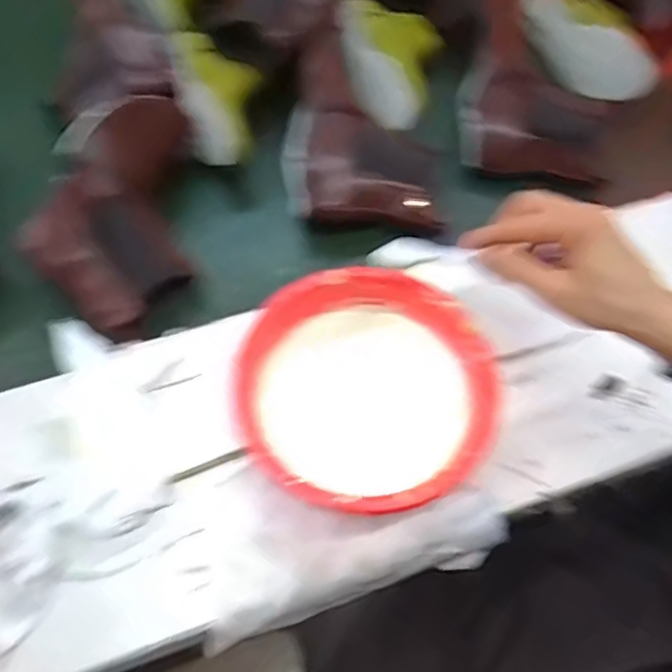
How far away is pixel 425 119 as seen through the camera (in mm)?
638

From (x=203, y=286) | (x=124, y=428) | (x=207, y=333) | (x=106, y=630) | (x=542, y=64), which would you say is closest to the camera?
(x=106, y=630)

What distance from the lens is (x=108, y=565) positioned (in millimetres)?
418

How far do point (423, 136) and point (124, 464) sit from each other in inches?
18.65

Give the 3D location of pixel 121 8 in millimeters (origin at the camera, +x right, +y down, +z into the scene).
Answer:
(-256, -391, 671)

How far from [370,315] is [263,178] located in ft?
0.926

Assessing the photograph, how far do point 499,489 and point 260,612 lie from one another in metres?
0.203

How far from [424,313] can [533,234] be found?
4.28 inches

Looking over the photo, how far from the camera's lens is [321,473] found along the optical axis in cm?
44.3

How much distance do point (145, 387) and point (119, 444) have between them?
50 mm

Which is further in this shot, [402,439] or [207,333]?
[207,333]

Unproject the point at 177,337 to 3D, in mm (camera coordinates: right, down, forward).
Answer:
(-146, 1, 520)

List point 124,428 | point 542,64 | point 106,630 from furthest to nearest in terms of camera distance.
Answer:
point 542,64 → point 124,428 → point 106,630

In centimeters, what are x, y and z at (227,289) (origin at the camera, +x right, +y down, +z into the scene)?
(-11.4, -4.8, 59.1)

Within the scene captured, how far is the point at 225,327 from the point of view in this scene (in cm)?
52.6

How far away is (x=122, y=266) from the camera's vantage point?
0.535 m

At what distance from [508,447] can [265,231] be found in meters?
0.342

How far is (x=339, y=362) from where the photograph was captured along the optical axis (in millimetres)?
460

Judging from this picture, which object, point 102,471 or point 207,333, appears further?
point 207,333

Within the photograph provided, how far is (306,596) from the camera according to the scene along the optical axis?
1.340ft

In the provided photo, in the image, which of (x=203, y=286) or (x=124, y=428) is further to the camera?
(x=203, y=286)

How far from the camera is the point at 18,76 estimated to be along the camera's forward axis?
686 mm

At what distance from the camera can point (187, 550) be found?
0.427 meters
